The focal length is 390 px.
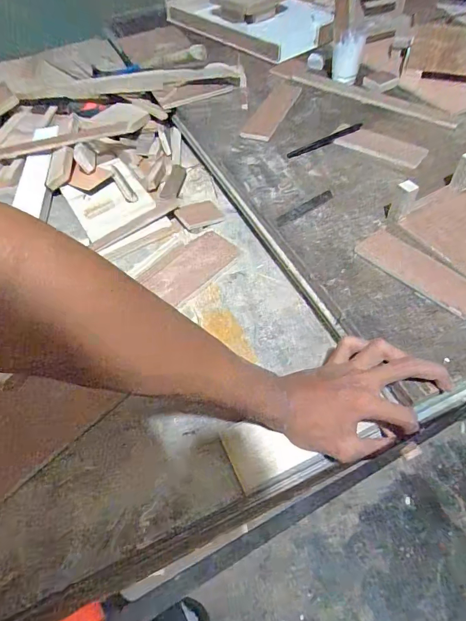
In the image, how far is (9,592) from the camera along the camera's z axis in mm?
327

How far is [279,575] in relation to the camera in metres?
0.992

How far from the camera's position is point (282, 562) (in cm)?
101.1

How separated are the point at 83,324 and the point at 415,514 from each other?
115.1 cm

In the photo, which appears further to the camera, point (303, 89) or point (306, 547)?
point (306, 547)

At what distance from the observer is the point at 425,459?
112.1 cm

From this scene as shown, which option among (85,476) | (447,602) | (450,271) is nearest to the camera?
(85,476)

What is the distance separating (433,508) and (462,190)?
2.964ft

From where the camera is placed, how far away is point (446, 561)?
0.972 meters

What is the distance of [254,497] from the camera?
0.359 metres

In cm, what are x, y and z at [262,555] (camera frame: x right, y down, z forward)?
(7.5, 62.3, 98.9)

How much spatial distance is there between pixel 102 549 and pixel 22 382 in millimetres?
196

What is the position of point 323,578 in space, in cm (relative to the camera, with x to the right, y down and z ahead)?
(22.7, 66.7, 97.1)

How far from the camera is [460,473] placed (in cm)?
110.1

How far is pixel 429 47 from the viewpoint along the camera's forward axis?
670 millimetres

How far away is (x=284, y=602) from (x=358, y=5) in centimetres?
133.5

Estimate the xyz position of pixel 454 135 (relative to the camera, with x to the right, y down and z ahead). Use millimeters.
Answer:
(349, -276, 613)

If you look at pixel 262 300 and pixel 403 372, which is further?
pixel 262 300

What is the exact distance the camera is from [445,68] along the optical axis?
0.681m

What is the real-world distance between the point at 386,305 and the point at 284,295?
12.9cm

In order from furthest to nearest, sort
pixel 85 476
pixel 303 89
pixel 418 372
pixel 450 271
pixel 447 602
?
pixel 447 602, pixel 303 89, pixel 450 271, pixel 85 476, pixel 418 372

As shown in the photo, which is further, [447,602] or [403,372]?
[447,602]

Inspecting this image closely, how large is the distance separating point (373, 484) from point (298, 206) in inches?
35.21
